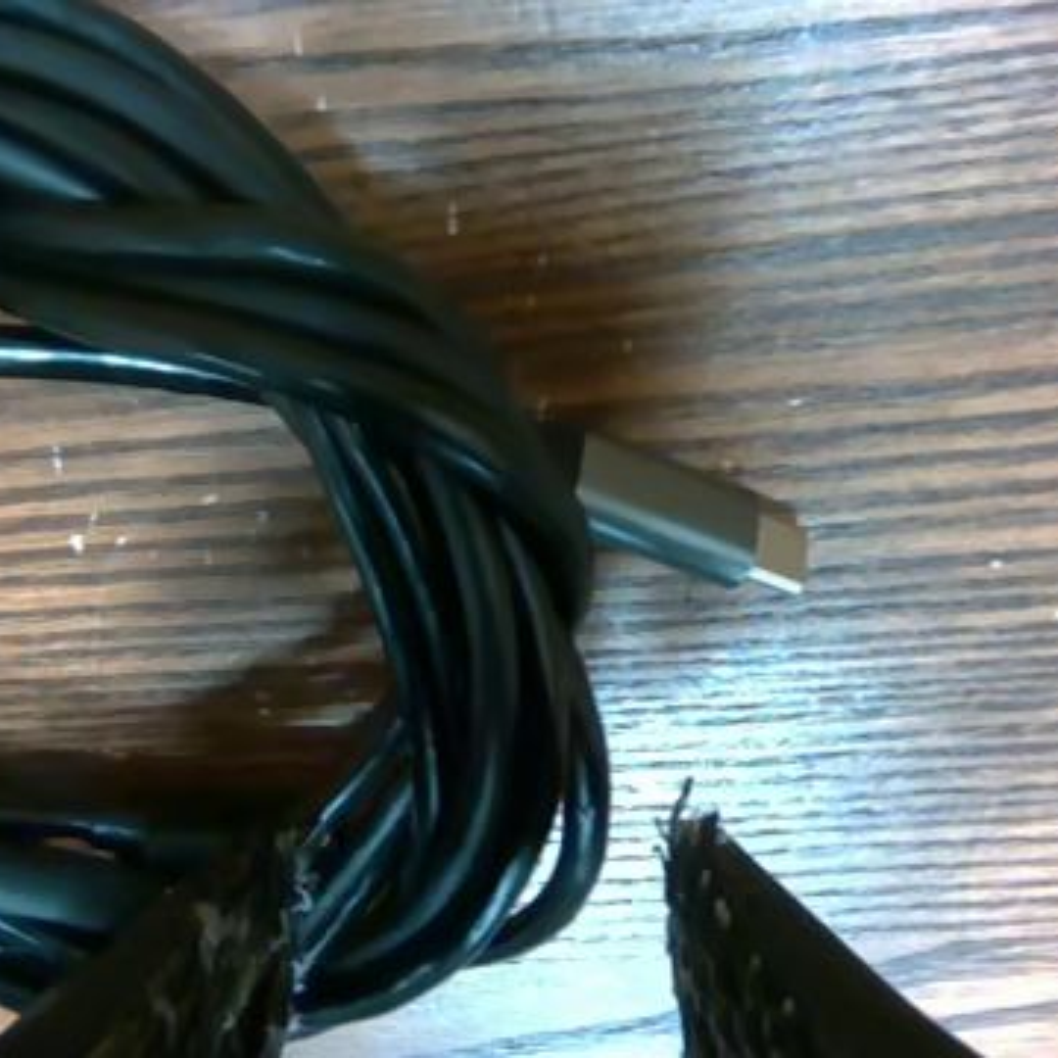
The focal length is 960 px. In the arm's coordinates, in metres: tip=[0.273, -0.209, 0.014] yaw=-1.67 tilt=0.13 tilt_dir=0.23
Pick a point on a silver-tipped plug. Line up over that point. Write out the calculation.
Silver-tipped plug: pixel (697, 530)
Where the gripper would land: (487, 828)
Offset right in the image ≈ 0.022 m
Offset up in the image ≈ 0.030 m
Image right, in the arm's axes = (cos(yaw), sin(yaw)) = (cos(-1.67), sin(-1.67)) = (-0.099, -0.995)
Image up, in the arm's axes = (-sin(yaw), cos(yaw)) = (0.995, -0.099)
Move = offset right × image right + offset up × image up = 0.022 × (-0.099, -0.995) + 0.030 × (0.995, -0.099) = (0.028, -0.025) m
New position = tip + move = (0.273, -0.209) + (0.028, -0.025) = (0.301, -0.234) m
Distance to move = √(0.028² + (-0.025)²) = 0.038 m
Already lined up (within 0.02 m)? 0.038 ≥ 0.02, so no
